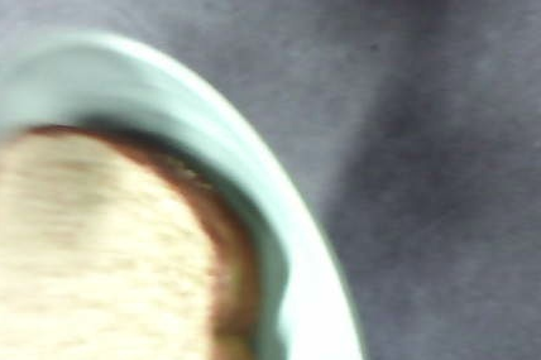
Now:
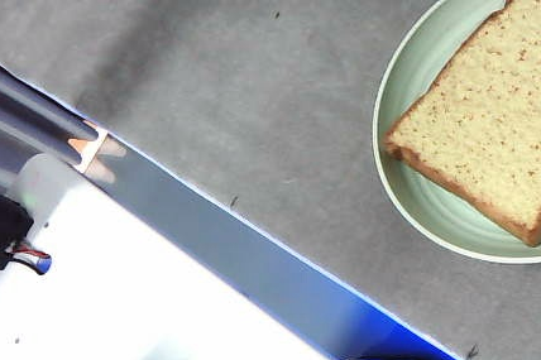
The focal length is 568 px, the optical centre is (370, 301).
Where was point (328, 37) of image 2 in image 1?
hidden
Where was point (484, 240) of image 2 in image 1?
out of view
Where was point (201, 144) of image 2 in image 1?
hidden
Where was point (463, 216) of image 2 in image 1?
out of view
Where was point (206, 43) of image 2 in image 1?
hidden
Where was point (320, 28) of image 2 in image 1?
hidden
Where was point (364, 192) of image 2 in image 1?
out of view
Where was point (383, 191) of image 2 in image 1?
out of view
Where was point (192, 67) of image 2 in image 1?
hidden
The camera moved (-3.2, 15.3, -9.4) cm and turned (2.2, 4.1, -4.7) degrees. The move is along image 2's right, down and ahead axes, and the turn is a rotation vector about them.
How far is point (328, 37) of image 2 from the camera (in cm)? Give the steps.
Same point in image 1: hidden, so can't triangulate
Estimated depth ≈ 43.2 cm
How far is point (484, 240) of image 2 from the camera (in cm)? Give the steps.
Same point in image 1: out of view, so can't triangulate
Estimated depth ≈ 33.6 cm
